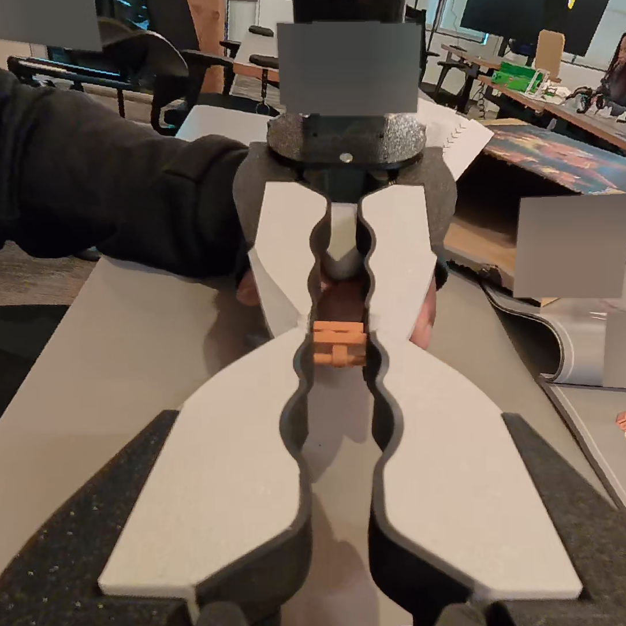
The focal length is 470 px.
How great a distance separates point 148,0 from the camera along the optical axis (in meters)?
1.962

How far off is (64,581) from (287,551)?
0.100 ft

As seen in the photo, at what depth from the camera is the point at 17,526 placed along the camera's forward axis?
0.572 ft

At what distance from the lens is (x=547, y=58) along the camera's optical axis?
3259 millimetres

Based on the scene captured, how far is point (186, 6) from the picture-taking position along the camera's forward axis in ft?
7.399

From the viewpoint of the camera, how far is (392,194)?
0.655ft

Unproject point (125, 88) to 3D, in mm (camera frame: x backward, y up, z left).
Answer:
(-577, 248, 209)

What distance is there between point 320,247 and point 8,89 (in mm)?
287

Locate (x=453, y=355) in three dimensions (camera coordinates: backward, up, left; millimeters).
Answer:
(-310, -31, -97)

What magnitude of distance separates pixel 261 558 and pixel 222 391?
0.041m

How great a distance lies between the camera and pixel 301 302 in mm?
160

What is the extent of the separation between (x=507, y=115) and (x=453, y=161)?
12.797ft

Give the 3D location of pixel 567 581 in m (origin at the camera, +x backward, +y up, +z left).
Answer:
(-0.058, -0.037, -0.035)

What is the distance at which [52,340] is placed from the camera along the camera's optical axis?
0.872 feet

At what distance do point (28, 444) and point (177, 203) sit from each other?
17.5cm

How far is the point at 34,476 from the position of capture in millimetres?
194

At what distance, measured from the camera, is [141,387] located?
0.803 feet
